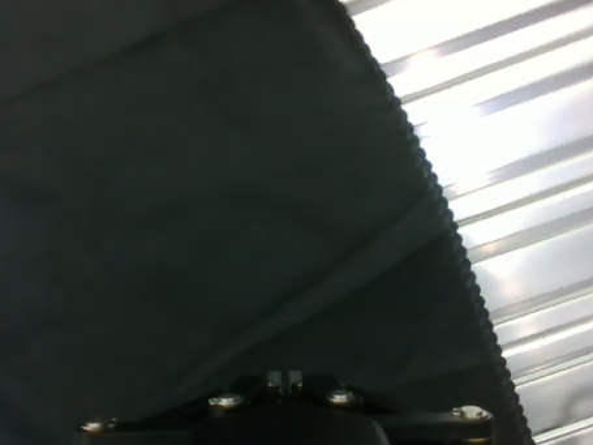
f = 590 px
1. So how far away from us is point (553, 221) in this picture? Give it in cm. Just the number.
35.0
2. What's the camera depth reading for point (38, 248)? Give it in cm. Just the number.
34.6
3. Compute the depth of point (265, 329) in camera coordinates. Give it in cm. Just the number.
35.2
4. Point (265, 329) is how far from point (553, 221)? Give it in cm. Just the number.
18.2
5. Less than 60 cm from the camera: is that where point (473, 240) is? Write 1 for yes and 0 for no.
1
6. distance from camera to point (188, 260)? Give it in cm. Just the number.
34.8
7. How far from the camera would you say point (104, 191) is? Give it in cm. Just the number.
34.4
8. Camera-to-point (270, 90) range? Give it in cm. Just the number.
34.0
